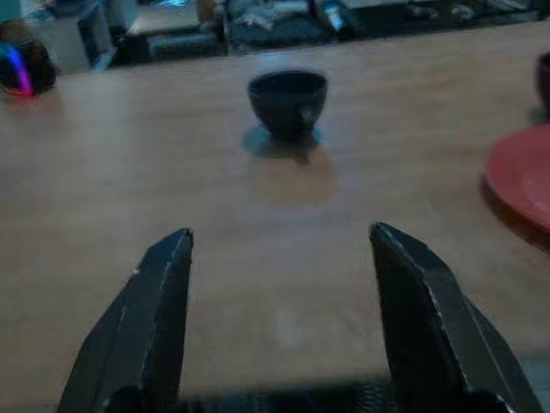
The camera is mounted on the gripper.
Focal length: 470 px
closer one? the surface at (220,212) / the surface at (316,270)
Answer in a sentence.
Out of the surface at (220,212) and the surface at (316,270), closest to the camera is the surface at (316,270).
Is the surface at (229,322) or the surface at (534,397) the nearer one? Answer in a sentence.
The surface at (229,322) and the surface at (534,397) differ in depth, and the closer of them is the surface at (534,397).
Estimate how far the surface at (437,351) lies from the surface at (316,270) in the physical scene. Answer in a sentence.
distance from the surface at (316,270) to the surface at (437,351) is roughly 30.0 cm
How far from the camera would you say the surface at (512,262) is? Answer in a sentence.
The surface at (512,262) appears at a camera distance of 36.5 cm.
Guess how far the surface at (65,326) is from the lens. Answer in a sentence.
The image puts the surface at (65,326) at a depth of 34.3 cm.
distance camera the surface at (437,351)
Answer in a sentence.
The distance from the camera to the surface at (437,351) is 7.5 cm.
